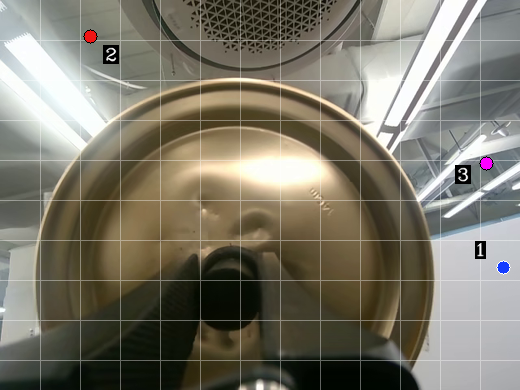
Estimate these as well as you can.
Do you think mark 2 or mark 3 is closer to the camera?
mark 2
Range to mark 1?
0.54 m
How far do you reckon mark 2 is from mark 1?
2.58 m
